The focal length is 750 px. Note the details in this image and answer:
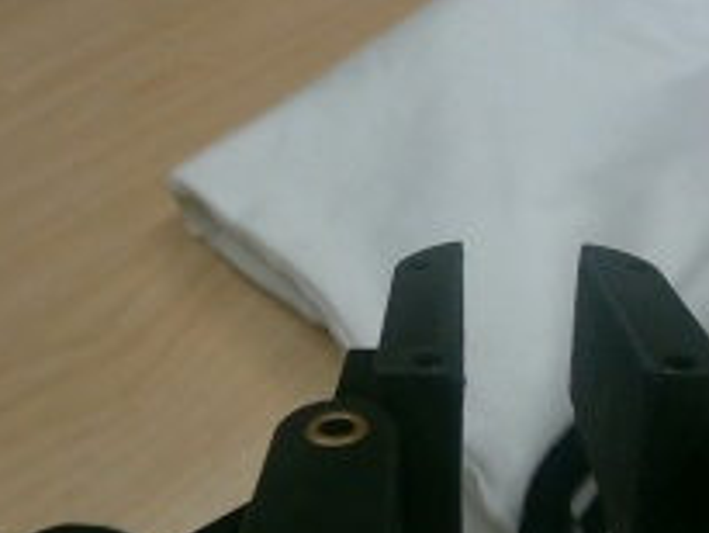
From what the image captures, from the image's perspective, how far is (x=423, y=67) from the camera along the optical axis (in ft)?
0.803

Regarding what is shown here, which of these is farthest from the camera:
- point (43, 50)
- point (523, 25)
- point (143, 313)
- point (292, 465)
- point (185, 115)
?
point (43, 50)

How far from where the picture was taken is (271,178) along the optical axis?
226 mm

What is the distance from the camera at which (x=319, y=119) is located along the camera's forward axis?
0.238m

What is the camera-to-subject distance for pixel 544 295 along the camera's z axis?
179mm

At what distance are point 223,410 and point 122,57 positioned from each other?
200 millimetres

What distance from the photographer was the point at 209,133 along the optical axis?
10.98 inches

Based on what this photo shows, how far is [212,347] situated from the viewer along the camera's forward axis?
0.207 m

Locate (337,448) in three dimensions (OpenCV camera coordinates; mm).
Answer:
(-1, 16, 68)

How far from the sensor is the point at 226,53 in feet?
1.043

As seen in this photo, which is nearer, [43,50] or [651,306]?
[651,306]

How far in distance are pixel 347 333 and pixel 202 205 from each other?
6.9cm

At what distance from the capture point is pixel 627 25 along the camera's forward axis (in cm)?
24.7

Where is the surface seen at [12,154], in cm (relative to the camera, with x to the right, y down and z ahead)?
(-12.6, -4.2, 29.4)

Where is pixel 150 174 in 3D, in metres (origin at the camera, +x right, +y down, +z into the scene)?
(-0.069, -0.032, 0.267)

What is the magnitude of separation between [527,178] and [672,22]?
0.307 ft

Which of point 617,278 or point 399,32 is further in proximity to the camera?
point 399,32

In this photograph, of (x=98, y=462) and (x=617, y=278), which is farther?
(x=98, y=462)

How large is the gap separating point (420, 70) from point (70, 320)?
0.428 feet

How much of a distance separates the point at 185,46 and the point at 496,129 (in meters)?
0.166

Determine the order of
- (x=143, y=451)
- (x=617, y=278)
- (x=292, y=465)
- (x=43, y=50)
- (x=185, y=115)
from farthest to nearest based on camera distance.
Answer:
(x=43, y=50), (x=185, y=115), (x=143, y=451), (x=617, y=278), (x=292, y=465)

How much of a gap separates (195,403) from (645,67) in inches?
6.63

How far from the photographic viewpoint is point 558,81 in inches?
9.08
